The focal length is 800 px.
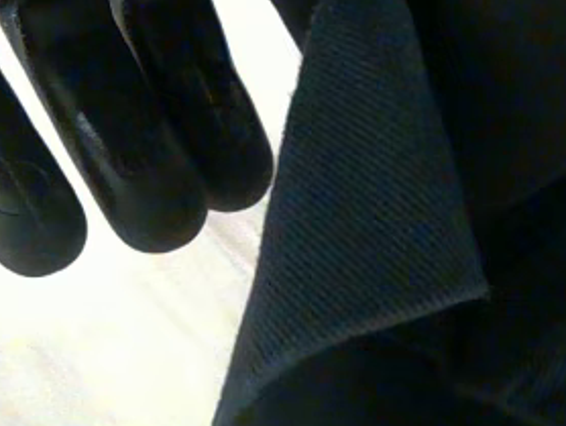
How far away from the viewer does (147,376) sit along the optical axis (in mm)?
552

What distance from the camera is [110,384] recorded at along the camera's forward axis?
1.806 feet

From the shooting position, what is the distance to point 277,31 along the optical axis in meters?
0.67

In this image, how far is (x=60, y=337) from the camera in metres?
0.57

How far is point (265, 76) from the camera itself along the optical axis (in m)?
0.65

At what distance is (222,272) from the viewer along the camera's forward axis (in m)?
0.58

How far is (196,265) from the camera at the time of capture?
586mm

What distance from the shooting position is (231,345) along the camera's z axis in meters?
0.56
